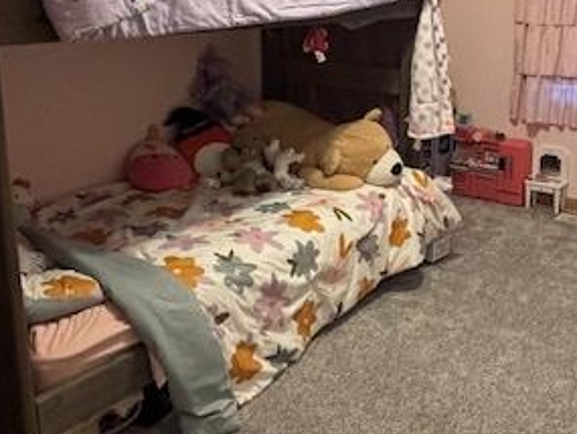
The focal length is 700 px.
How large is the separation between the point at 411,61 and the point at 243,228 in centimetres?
117

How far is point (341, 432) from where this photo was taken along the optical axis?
2.07m

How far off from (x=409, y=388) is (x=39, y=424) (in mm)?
1057

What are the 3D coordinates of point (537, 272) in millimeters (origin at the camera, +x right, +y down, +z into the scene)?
(1094, 243, 2991)

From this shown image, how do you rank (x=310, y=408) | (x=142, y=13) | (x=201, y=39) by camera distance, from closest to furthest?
(x=142, y=13)
(x=310, y=408)
(x=201, y=39)

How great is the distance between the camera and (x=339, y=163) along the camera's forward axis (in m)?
2.95

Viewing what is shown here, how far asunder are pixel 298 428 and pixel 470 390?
552 millimetres

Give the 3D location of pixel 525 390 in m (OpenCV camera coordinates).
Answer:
(0.75, 0.54, 2.19)

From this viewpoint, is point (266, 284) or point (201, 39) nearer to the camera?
point (266, 284)

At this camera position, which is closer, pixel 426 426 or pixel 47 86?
pixel 426 426

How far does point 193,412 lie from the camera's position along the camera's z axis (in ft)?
6.75

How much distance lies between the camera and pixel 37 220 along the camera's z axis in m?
2.70

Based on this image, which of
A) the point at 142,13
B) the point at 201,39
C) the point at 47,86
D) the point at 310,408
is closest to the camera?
the point at 142,13

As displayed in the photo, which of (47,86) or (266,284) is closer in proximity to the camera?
(266,284)

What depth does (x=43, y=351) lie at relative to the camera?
6.08ft

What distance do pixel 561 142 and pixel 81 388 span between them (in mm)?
2832

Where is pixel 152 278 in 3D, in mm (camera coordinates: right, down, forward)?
(-372, 166, 2084)

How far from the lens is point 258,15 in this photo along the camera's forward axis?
2.19 metres

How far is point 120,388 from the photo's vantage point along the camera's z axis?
2.00 meters

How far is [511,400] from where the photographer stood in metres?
2.15

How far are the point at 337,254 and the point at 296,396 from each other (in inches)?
20.6

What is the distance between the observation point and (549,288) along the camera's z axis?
284cm

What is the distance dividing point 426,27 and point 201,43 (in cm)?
106
